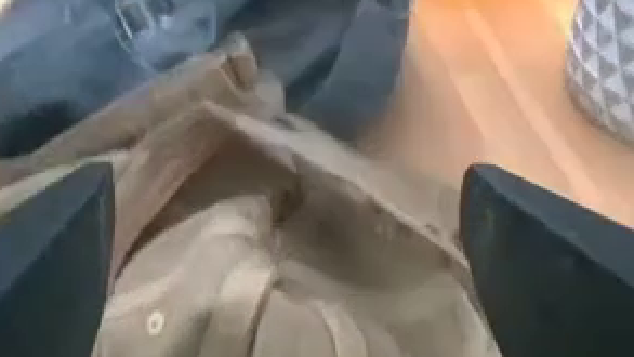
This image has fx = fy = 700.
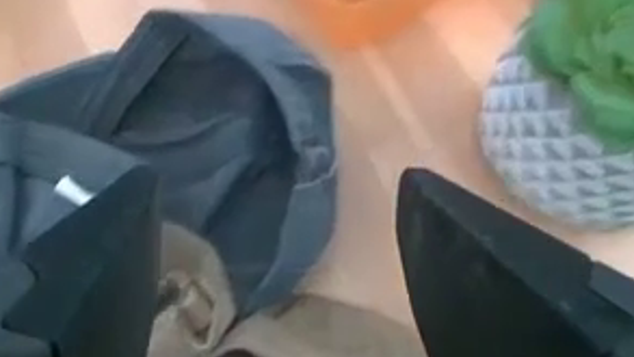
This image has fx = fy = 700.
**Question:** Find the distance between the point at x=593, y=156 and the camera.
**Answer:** around 14.8 in

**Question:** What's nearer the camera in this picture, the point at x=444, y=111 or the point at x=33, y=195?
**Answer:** the point at x=33, y=195

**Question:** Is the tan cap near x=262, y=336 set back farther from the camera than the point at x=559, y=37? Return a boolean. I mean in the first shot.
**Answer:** false

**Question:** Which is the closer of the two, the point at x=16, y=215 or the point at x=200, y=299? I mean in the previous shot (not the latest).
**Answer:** the point at x=16, y=215

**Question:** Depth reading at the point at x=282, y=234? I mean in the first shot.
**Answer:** around 13.9 in

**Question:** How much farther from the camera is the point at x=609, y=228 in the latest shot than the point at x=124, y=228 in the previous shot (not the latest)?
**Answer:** 4.2 in

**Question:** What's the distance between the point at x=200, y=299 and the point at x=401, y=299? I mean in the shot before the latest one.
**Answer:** around 4.1 in

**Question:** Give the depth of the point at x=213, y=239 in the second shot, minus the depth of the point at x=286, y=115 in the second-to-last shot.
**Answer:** 2.3 in

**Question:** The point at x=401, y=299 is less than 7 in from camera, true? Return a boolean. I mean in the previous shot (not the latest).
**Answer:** false

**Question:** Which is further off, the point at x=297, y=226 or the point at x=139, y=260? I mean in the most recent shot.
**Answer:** the point at x=297, y=226

